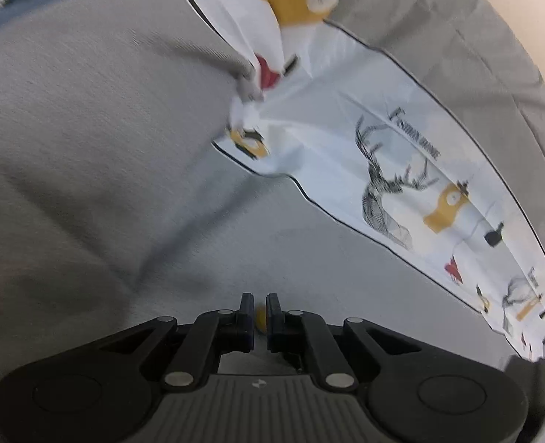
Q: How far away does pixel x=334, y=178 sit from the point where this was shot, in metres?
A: 0.412 metres.
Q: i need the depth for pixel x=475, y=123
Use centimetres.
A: 36.2 centimetres.
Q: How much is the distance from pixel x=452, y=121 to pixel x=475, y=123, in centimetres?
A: 5.4 centimetres.
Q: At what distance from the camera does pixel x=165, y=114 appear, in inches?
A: 5.1 inches.
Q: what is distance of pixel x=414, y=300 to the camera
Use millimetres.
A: 372 millimetres.
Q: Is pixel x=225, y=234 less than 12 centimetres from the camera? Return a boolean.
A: False
